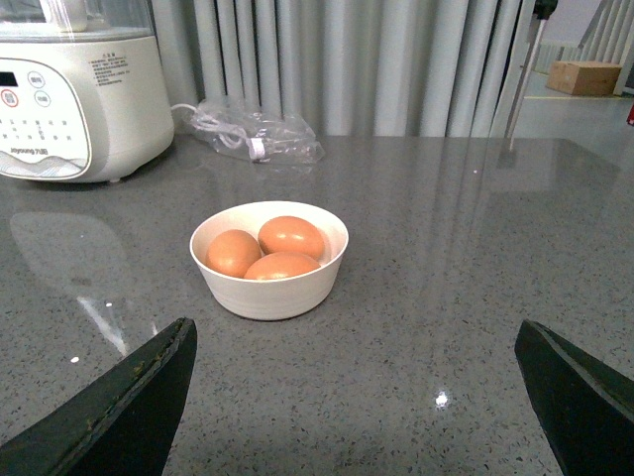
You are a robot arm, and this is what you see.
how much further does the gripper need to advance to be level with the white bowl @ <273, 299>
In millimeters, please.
about 133 millimeters

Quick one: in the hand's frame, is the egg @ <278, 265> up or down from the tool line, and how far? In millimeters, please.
down: 80 millimeters

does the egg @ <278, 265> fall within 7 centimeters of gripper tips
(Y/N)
N

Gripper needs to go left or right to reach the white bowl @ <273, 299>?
left

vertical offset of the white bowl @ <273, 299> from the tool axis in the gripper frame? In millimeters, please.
down: 95 millimeters

